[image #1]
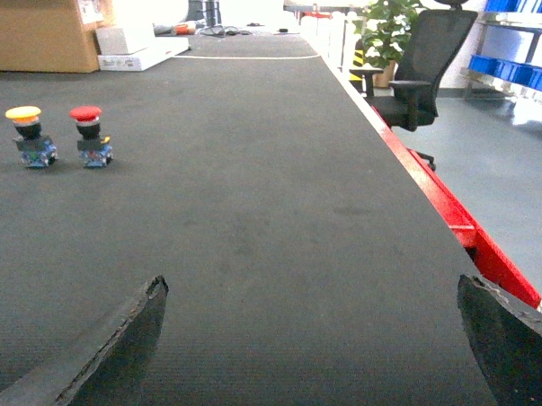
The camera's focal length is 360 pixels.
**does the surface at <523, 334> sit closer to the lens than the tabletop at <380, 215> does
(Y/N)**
Y

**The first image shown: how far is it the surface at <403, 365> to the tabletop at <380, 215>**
About 7.4 inches

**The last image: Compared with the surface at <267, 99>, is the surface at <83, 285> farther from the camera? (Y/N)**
N

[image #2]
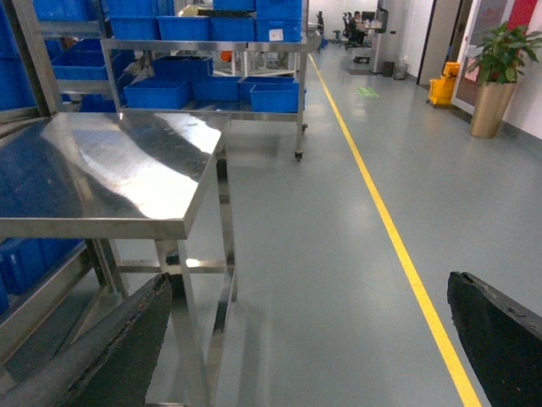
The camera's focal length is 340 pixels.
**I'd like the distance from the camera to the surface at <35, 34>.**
About 37.2 inches

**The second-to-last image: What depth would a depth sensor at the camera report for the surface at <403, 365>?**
About 9.9 inches

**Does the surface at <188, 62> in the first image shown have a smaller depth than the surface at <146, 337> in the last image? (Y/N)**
N

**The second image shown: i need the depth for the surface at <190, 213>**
About 22.2 inches

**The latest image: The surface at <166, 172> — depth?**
About 26.7 inches

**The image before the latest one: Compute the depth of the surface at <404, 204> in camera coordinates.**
About 16.7 inches

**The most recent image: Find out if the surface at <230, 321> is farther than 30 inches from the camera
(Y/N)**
Y

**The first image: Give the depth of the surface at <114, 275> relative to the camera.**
About 12.5 inches

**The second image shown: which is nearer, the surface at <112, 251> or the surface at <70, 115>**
The surface at <70, 115>

